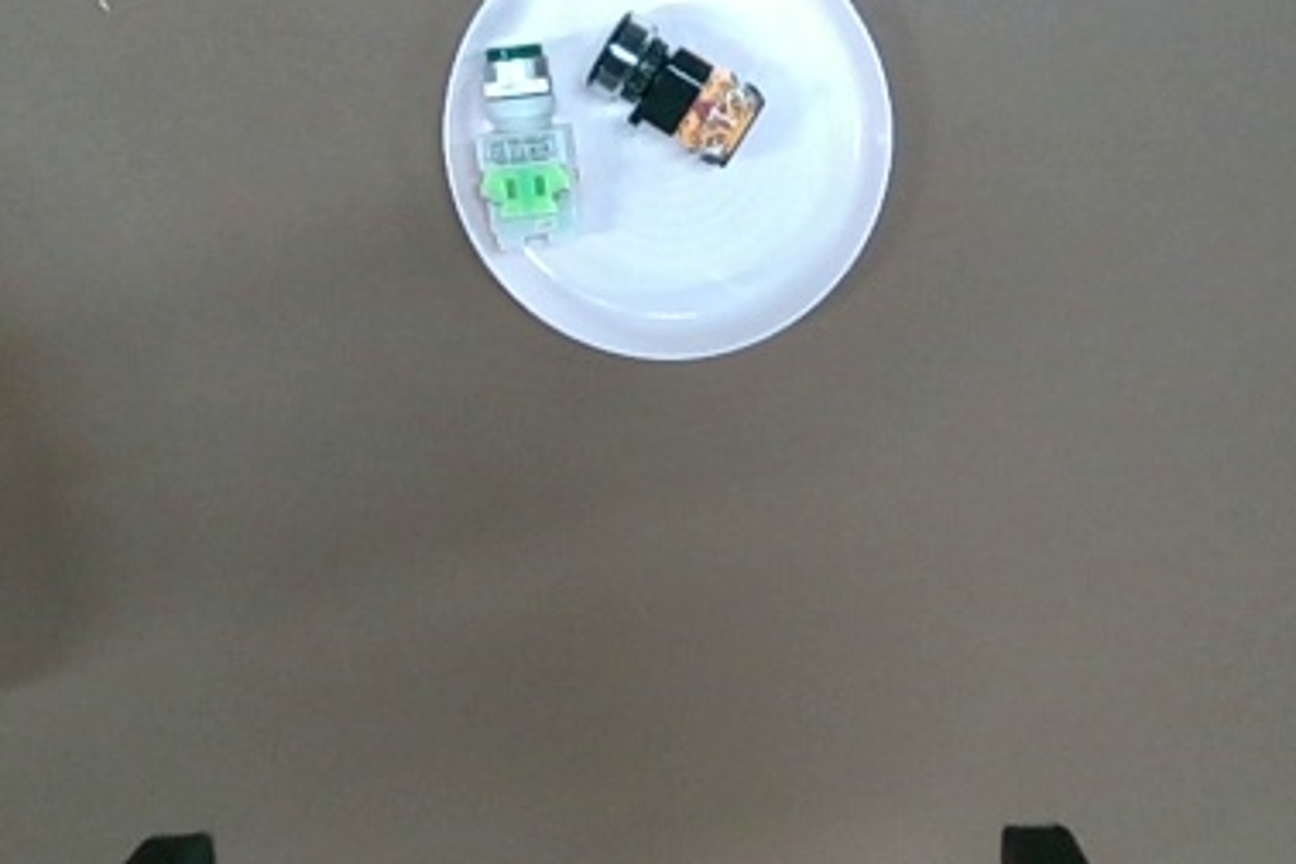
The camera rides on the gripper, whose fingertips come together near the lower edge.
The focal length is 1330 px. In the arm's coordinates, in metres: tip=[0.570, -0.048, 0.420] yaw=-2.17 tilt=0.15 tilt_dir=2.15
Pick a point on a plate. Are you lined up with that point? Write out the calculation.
Plate: at (694, 262)
Where the gripper would land: (717, 266)
Gap right in the picture ≈ -0.010 m
Gap up in the picture ≈ 0.002 m
Picture right, in the arm's axes = (cos(yaw), sin(yaw)) = (cos(-2.17), sin(-2.17)) = (-0.564, -0.826)
Picture up, in the arm's axes = (-sin(yaw), cos(yaw)) = (0.826, -0.564)
Move = gap right * picture right + gap up * picture up = -0.010 * (-0.564, -0.826) + 0.002 * (0.826, -0.564) = (0.007, 0.007) m
Target = tip + move = (0.570, -0.048) + (0.007, 0.007) = (0.577, -0.041) m
Distance to move = sqrt(0.007^2 + 0.007^2) = 0.010 m
Lined up (within 0.02 m)? 0.010 < 0.02, so yes
